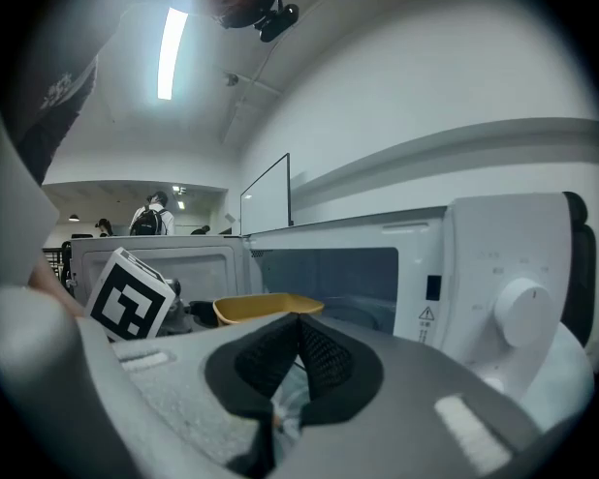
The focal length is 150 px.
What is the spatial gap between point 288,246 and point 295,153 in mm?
1331

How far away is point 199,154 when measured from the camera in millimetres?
2194

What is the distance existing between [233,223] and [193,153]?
1.553 metres

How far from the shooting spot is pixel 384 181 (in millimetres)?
804

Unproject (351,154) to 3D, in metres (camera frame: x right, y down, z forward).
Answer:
(0.329, -0.543, 0.831)

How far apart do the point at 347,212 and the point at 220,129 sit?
2.838 m

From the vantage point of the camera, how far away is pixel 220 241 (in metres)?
0.279

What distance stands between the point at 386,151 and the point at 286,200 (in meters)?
0.744

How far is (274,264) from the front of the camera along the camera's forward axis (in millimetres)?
373

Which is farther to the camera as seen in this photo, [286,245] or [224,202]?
[224,202]

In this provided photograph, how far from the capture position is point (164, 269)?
0.687 ft

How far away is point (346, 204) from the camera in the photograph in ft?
3.377

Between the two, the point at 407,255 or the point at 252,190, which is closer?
the point at 407,255

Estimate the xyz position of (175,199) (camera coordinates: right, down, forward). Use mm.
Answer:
(-4347, -1413, 4190)

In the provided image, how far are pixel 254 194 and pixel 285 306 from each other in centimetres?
151.3

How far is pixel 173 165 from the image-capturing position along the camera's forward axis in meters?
1.960

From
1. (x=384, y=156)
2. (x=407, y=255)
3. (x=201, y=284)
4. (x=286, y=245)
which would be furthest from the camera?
(x=384, y=156)

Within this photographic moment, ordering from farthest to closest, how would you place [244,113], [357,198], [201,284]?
[244,113]
[357,198]
[201,284]

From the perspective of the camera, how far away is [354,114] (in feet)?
2.557

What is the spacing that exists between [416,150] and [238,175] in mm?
2841

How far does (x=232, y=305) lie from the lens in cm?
23.0

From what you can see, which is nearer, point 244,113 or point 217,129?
point 244,113

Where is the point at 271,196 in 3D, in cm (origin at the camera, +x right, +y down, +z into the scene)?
(-24.6, -38.1, 127.1)
